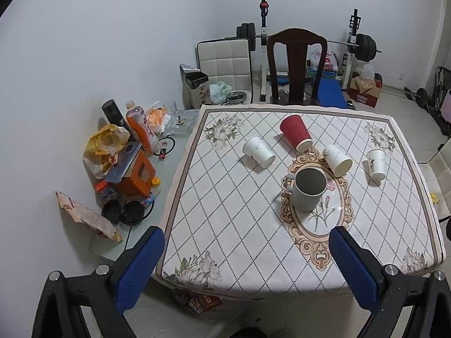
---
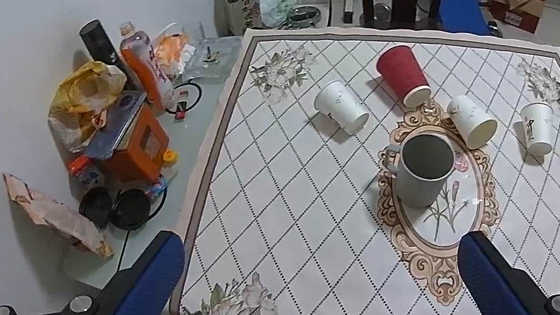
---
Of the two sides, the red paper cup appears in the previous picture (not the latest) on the right.
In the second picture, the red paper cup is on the right.
